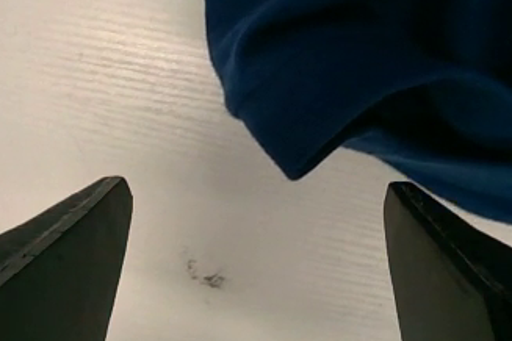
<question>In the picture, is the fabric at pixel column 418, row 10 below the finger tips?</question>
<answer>no</answer>
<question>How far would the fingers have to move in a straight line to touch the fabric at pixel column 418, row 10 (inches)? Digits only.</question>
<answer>2.7</answer>
